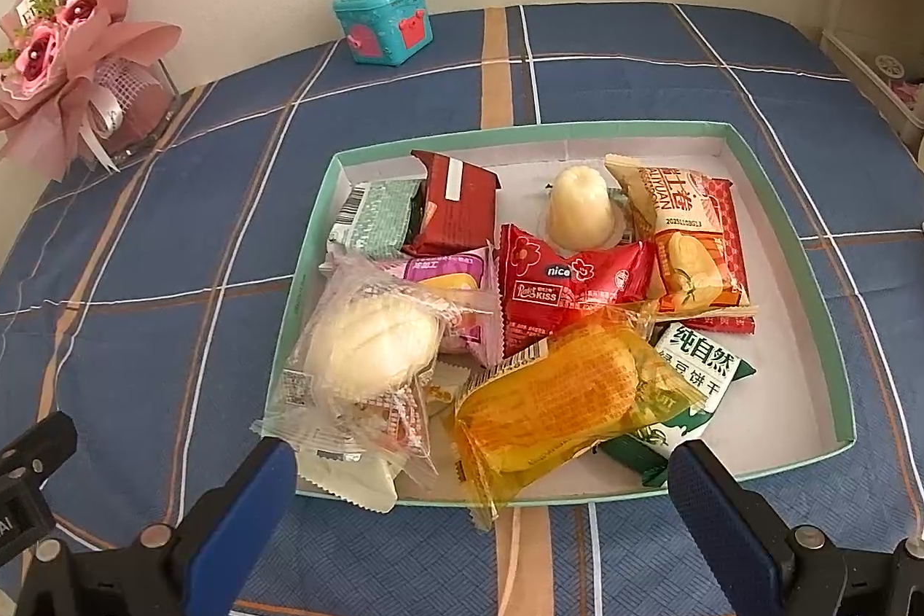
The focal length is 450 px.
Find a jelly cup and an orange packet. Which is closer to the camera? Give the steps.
Jelly cup: at (580, 204), depth ≈ 20.7 cm
Orange packet: at (562, 401), depth ≈ 15.5 cm
Comparison: 15.5 < 20.7
Closer: orange packet
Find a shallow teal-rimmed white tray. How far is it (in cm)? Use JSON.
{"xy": [791, 240], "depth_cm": 21.0}
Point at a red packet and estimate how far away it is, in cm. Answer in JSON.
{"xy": [565, 284], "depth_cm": 19.2}
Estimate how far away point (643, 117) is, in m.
0.312
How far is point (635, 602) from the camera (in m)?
0.158
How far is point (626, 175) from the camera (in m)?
0.218
